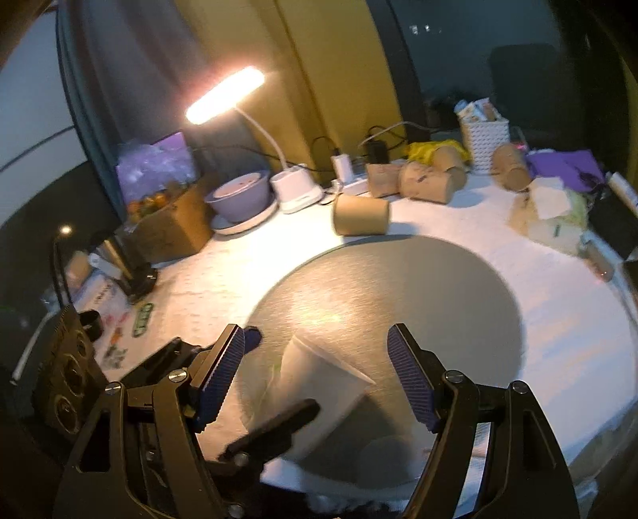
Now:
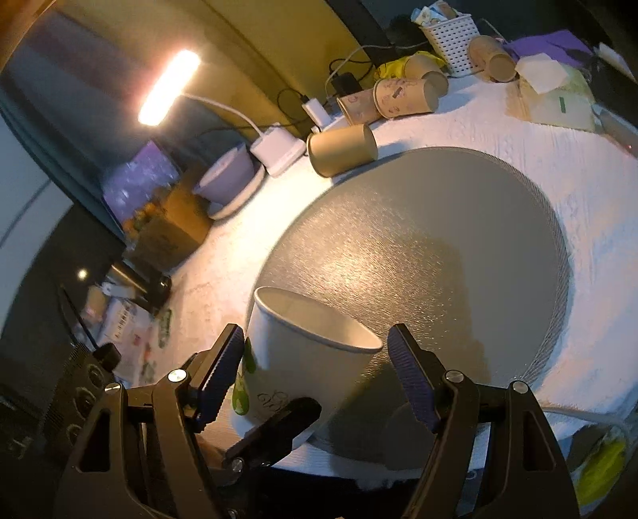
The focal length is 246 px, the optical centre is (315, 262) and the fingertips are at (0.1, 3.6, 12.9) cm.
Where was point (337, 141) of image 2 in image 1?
[361, 208]
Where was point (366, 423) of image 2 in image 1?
[340, 448]
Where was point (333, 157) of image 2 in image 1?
[352, 221]
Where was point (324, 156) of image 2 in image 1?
[345, 217]
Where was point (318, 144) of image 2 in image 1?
[342, 204]
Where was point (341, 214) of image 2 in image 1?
[345, 273]
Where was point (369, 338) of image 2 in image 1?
[360, 374]
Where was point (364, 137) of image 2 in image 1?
[384, 212]
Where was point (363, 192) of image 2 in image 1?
[369, 260]
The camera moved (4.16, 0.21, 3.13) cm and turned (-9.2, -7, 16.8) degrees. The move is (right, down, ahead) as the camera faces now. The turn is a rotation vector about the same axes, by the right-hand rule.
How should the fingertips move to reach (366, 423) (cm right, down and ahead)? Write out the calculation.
Same point in image 1: (340, 448)
Lens distortion: too large to triangulate
Depth ≈ 12.7 cm
Right of the camera ≈ 3.2 cm
Down from the camera ≈ 10.1 cm
Offset = (right, down, depth) - fingertips = (3.2, 10.1, 12.7) - (0.1, 3.6, 12.9) = (3.1, 6.5, -0.2) cm
Is that point where the fingertips would close? no
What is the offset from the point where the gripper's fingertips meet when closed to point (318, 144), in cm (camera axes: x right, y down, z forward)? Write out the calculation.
Same point in image 1: (342, 204)
Lens distortion: small
Without the rotation = (342, 204) rotated by (9.2, 7, -16.8) degrees = (350, 149)
Disparity in x = 350 - 318 = 32 px
Pixels from centre = 350 - 315 = 35 px
Depth = (focal length · move right - pixels from centre · move ahead) / disparity = (246 · 4.16 - 35 · 3.13) / 32 = (1023.36 - 109.55) / 32 = 913.81 / 32 = 28.6 cm
Right of the camera ≈ 0.3 cm
Down from the camera ≈ -14.9 cm
Offset = (right, down, depth) - fingertips = (0.3, -14.9, 28.6) - (0.1, 3.6, 12.9) = (0.2, -18.5, 15.7) cm
Is that point where the fingertips would close? no
